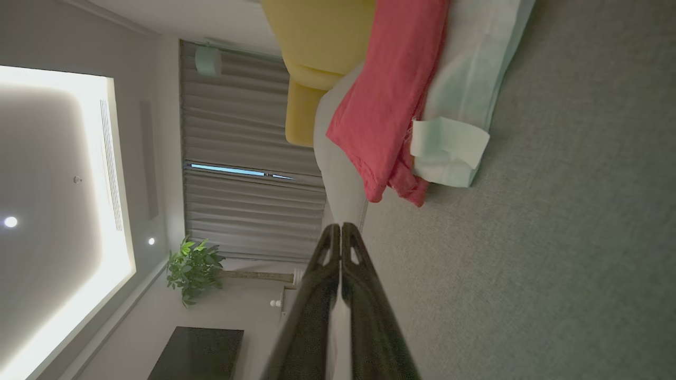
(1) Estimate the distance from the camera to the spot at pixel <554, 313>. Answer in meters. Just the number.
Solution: 0.12
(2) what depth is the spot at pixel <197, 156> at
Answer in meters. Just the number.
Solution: 3.57
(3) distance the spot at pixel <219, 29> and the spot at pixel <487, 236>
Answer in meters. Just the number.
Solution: 2.86
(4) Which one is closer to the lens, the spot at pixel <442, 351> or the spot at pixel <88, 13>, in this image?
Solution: spot at pixel <442, 351>
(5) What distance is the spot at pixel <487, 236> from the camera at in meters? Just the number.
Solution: 0.16
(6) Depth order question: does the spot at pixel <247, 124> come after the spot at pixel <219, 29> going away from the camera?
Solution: yes
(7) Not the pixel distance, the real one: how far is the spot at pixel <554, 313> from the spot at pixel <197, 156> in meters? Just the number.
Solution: 4.10
